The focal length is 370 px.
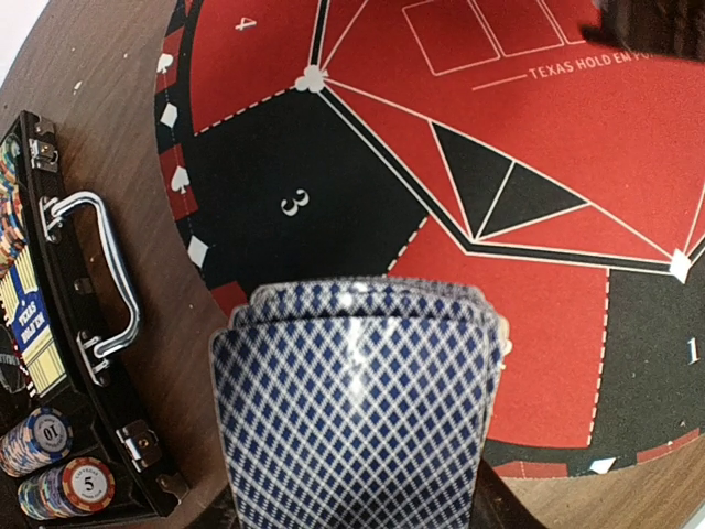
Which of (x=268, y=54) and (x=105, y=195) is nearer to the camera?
(x=268, y=54)

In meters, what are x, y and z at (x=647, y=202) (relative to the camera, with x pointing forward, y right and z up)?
(0.139, 0.136, 0.035)

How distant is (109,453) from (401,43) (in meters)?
0.267

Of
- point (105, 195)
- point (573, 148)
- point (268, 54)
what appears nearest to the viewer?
point (573, 148)

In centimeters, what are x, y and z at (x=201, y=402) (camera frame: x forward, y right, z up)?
(18.6, -9.1, -7.1)

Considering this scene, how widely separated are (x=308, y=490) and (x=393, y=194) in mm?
127

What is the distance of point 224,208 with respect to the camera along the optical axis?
0.578 feet

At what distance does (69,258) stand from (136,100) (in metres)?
0.110

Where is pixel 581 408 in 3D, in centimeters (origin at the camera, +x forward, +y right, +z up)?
(14.8, 10.4, -6.4)

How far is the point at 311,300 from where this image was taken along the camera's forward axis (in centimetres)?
6.8

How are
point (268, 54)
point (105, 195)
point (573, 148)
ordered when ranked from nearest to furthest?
point (573, 148) → point (268, 54) → point (105, 195)

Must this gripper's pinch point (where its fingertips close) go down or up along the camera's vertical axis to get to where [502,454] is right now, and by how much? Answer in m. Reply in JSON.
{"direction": "down", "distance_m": 0.034}

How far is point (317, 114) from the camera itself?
0.544 ft

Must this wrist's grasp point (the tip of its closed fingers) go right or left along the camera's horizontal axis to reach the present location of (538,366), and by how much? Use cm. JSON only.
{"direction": "right", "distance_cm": 7.8}

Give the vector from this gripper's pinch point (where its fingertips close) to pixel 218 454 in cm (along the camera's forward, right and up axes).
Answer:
(9.2, -8.4, -5.1)

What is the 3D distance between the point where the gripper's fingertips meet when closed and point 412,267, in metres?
0.090

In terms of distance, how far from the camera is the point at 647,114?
0.448 feet

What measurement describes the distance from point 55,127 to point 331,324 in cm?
30.3

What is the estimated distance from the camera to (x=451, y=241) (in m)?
0.158

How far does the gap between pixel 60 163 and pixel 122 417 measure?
18.9 cm

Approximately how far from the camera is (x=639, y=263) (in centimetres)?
14.2

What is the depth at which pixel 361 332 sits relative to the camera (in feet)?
0.211

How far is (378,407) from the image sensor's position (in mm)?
64

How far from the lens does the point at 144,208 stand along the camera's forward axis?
18.9 cm

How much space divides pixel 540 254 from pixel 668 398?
0.108 metres

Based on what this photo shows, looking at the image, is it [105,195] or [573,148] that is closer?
[573,148]
